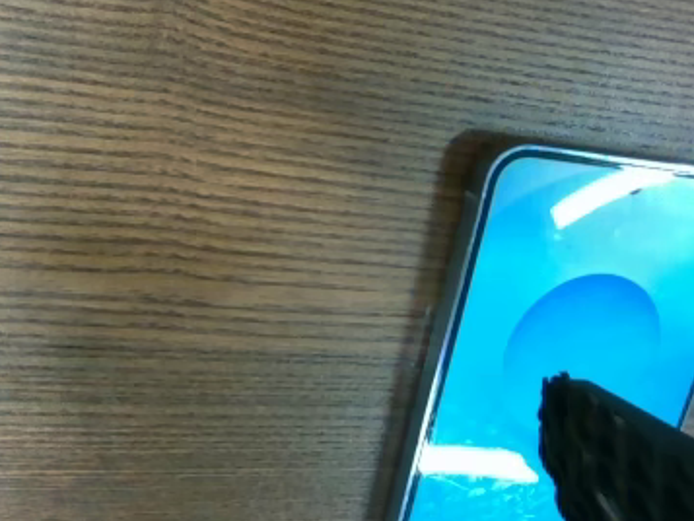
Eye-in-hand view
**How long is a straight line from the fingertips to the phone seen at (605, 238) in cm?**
9.0 cm

